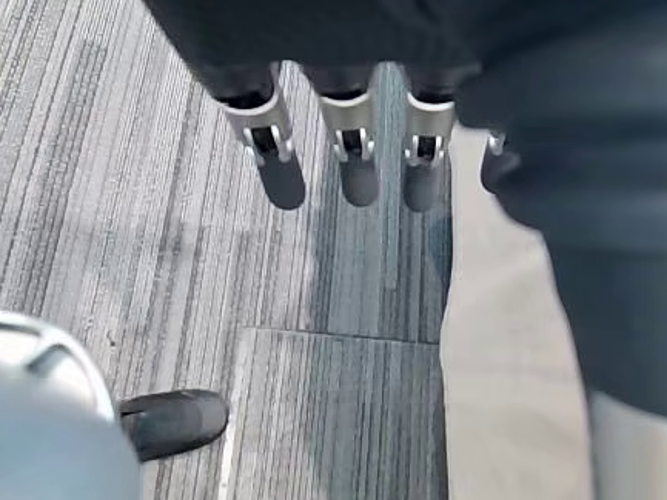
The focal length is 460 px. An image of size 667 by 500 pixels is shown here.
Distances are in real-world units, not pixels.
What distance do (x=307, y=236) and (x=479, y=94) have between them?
1.699ft

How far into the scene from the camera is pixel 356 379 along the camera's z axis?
555mm

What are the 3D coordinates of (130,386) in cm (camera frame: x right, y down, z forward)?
(-20.3, 13.9, 50.5)

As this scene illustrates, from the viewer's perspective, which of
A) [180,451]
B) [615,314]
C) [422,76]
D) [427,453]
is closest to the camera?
[615,314]

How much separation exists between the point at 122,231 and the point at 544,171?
20.98 inches

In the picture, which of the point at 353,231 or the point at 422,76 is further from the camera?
the point at 353,231

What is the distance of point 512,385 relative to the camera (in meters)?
0.330

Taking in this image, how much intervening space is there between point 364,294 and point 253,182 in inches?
7.54

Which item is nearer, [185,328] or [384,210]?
[185,328]

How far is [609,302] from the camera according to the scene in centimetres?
5.9

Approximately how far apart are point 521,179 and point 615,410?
3.6 cm

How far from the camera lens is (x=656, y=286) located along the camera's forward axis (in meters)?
0.053

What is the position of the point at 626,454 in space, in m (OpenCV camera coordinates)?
(0.043, 0.030, 0.064)

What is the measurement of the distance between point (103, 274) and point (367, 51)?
1.654ft

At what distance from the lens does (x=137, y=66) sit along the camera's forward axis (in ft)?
1.899

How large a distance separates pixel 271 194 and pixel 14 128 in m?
0.472

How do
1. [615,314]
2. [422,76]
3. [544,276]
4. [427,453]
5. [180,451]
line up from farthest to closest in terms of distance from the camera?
1. [427,453]
2. [180,451]
3. [544,276]
4. [422,76]
5. [615,314]

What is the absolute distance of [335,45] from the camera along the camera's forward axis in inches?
3.05

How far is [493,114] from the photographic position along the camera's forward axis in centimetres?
6.1

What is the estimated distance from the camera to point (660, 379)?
5.7 centimetres

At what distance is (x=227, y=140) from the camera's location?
581 millimetres

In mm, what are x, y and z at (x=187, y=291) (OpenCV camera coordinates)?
(-157, 45, 531)
